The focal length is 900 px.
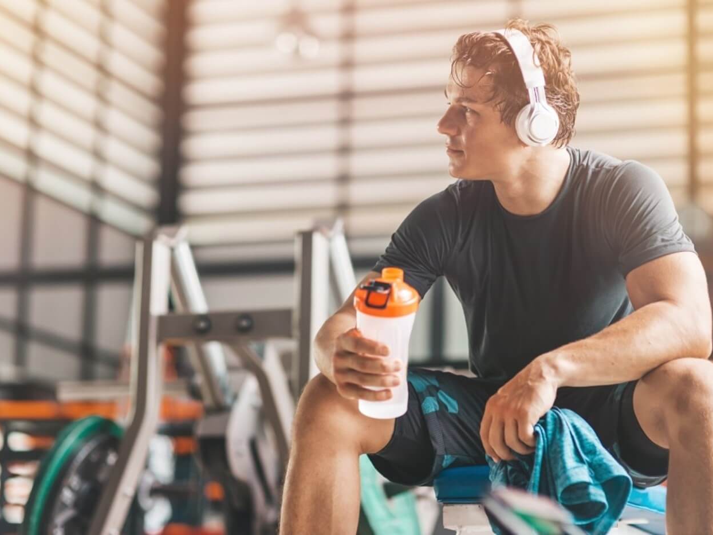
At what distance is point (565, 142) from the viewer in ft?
4.84

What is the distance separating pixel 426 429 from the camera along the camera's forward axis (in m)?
1.36

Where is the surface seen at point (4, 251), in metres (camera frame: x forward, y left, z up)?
(6.23, 2.41, 0.11)

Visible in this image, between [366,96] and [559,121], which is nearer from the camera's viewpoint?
[559,121]

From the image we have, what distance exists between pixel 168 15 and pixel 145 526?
4291 mm

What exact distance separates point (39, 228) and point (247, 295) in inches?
60.5

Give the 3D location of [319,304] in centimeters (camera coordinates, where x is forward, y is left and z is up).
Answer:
(245, 10, -10)

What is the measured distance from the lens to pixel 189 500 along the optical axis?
14.8 feet

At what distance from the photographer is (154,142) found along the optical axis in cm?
655

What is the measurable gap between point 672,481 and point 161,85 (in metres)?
5.98

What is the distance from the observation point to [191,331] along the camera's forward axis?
2548 millimetres

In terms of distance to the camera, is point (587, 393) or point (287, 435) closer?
point (587, 393)

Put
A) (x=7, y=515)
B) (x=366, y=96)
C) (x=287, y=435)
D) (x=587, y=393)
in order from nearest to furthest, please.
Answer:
(x=587, y=393), (x=287, y=435), (x=7, y=515), (x=366, y=96)

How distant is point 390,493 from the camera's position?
2.17 meters

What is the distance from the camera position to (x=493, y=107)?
1.43m

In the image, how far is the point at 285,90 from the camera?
20.4 ft

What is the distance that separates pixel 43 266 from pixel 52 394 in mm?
896

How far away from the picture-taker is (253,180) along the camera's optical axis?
20.4 ft

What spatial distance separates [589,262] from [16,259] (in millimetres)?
5528

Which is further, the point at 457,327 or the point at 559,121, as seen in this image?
the point at 457,327

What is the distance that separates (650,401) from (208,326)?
155 centimetres

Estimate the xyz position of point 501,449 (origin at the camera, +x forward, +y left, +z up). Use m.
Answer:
(1.18, -0.19, -0.24)

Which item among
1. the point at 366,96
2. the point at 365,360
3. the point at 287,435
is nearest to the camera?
the point at 365,360
